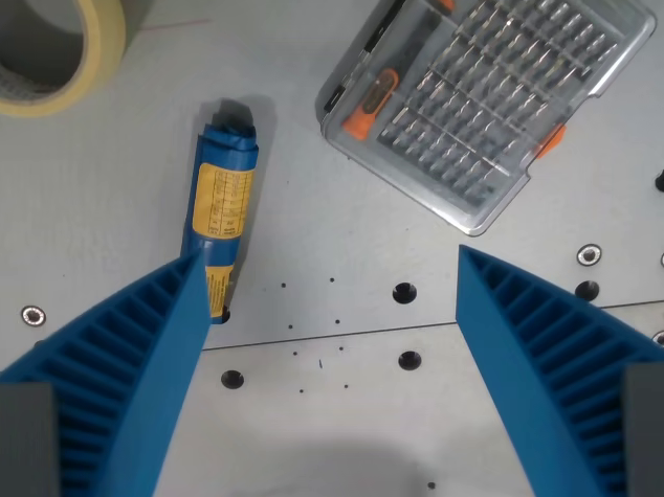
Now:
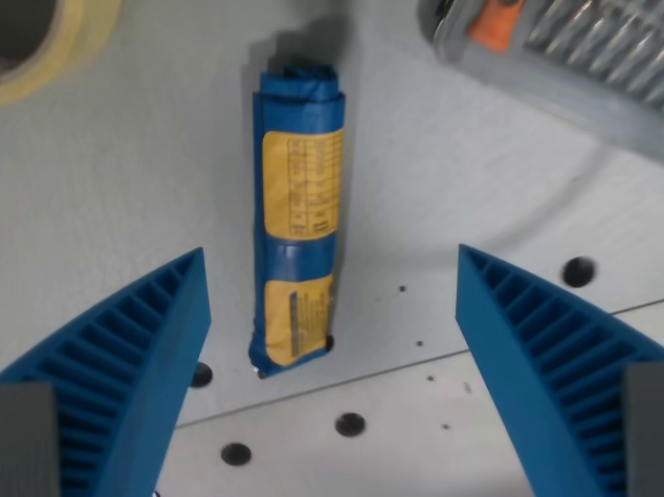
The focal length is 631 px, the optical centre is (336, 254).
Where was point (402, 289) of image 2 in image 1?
[283, 285]
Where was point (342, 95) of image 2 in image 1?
[257, 148]
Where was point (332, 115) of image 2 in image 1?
[247, 160]
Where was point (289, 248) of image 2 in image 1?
[206, 242]
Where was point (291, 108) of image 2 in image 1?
[221, 151]
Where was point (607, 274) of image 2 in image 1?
[422, 298]
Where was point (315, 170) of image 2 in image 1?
[231, 193]
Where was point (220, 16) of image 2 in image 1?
[185, 81]
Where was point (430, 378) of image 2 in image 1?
[295, 353]
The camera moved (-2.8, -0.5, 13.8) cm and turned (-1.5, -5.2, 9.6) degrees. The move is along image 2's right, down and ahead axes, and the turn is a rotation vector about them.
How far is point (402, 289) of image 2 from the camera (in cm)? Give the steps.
Match in image 1: (283, 285)
Lens distortion: small
With the camera's turn undone = (283, 285) rotated by (1.5, 5.2, -9.6) degrees = (345, 272)
Disparity in x = 345 − 402 = -57 px
Pixels from centre = 345 − 336 = 9 px
Depth = (focal length × move right − pixels from centre × move ahead) ÷ disparity = (631 × (-2.8) − 9 × 13.8) ÷ (-57) = (-1766.8 − 124.2) ÷ (-57) = -1891 ÷ (-57) = 33.2 cm
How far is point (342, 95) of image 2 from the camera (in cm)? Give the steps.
Match in image 1: (257, 148)
Lens distortion: small
With the camera's turn undone = (257, 148) rotated by (1.5, 5.2, -9.6) degrees = (296, 142)
Disparity in y = 142 − 95 = 47 px
Pixels from centre = 142 − 254 = -112 px
Depth = (focal length × move down − pixels from centre × move ahead) ÷ disparity = (631 × (-0.5) − (-112) × 13.8) ÷ 47 = (-315.5 − (-1545.6)) ÷ 47 = 1230.1 ÷ 47 = 26.2 cm
